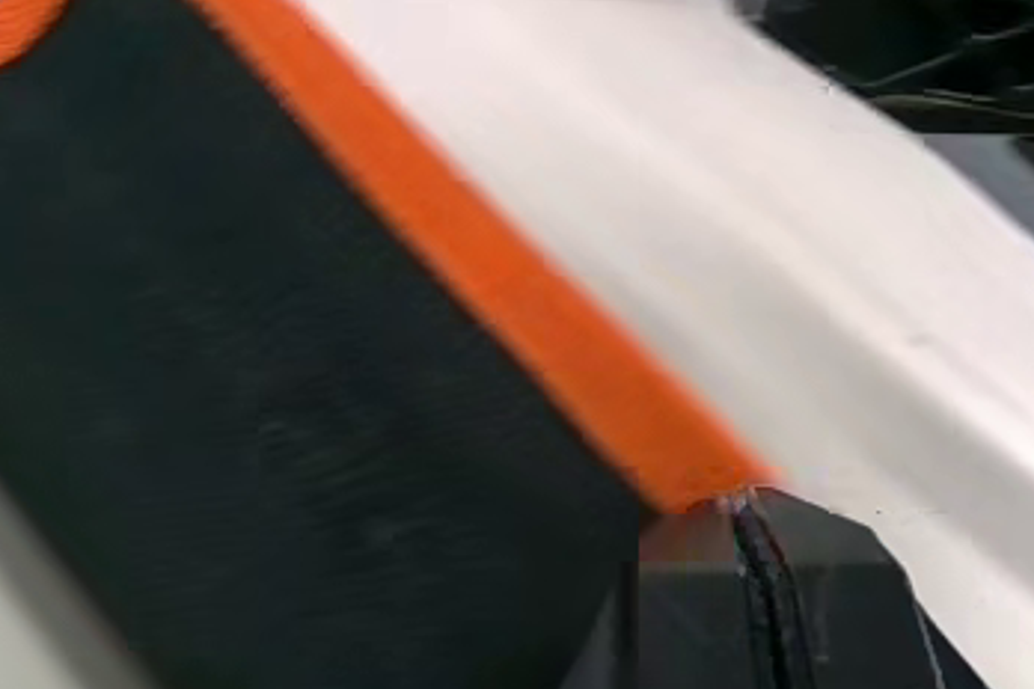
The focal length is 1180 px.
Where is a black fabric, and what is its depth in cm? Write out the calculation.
Pixel: (352, 539)
Endpoints: (123, 631), (484, 331)
Size in the image = sqrt((484 - 123)^2 + (631 - 331)^2) = 469 px
Real size: about 5.3 cm
Depth = focal length * real size / size in the image = 1180 * 5.3 / 469 = 13.3 cm
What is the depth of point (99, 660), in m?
0.131
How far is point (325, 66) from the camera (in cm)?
14.2
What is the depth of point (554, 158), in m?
0.334
